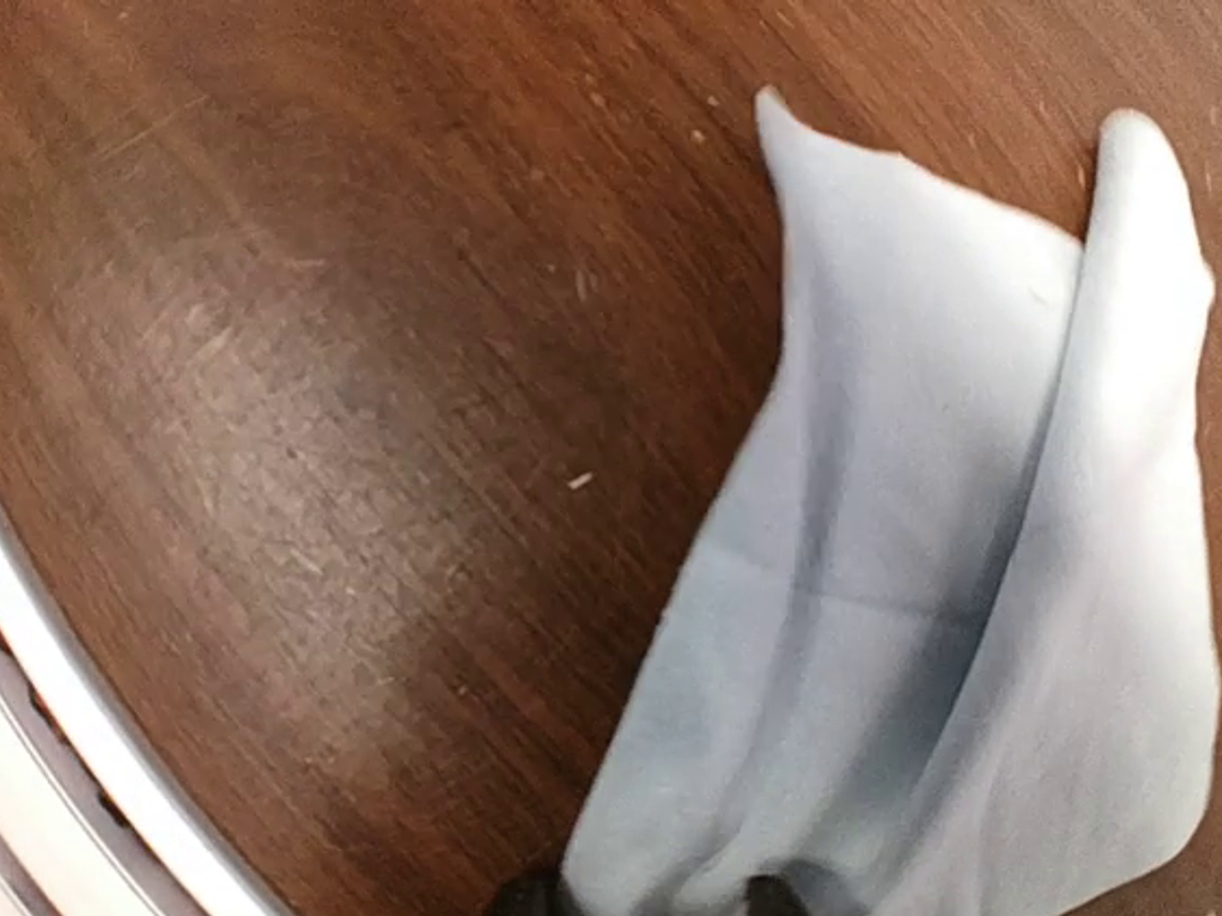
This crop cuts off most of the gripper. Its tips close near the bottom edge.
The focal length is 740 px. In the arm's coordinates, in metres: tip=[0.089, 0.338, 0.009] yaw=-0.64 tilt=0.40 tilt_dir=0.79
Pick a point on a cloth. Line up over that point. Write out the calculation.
Cloth: at (927, 695)
Going straight down, the gripper lands at: (642, 903)
Offset right in the image ≈ 0.040 m
Offset up in the image ≈ 0.028 m
Image right, in the arm's axes = (cos(yaw), sin(yaw)) = (cos(-0.64), sin(-0.64)) = (0.802, -0.597)
Image up, in the arm's axes = (-sin(yaw), cos(yaw)) = (0.597, 0.802)
Move = offset right × image right + offset up × image up = 0.040 × (0.802, -0.597) + 0.028 × (0.597, 0.802) = (0.049, -0.001) m
New position = tip + move = (0.089, 0.338) + (0.049, -0.001) = (0.138, 0.337) m
Length of the move = √(0.049² + (-0.001)²) = 0.049 m
Lined up before moving (within 0.02 m)? 0.049 ≥ 0.02, so no
